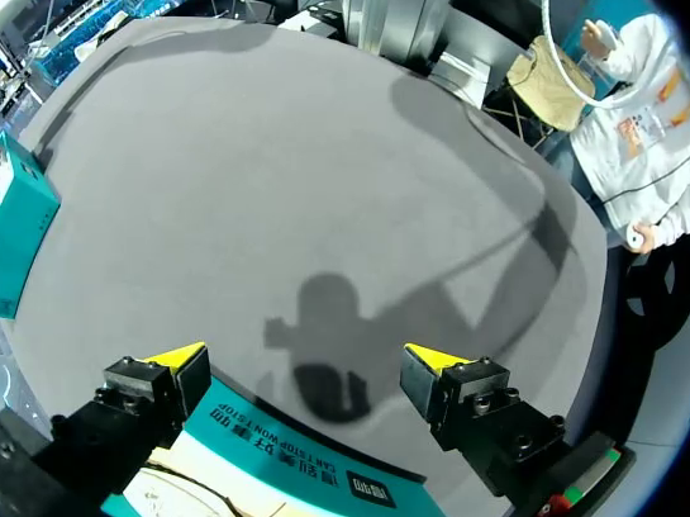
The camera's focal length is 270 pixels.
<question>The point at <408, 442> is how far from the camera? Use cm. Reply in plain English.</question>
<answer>The point at <408, 442> sits about 28.2 centimeters away.</answer>
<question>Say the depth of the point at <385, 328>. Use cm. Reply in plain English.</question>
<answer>Around 31.4 centimeters.</answer>
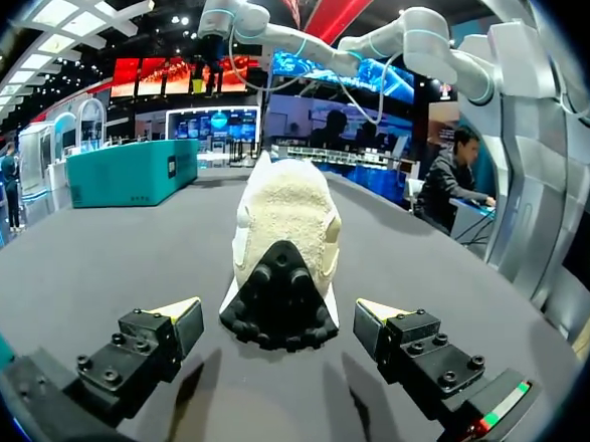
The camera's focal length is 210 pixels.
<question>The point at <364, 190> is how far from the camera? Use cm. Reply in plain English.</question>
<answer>The point at <364, 190> sits about 70.6 centimeters away.</answer>
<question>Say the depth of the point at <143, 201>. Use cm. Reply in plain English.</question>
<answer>Around 37.3 centimeters.</answer>
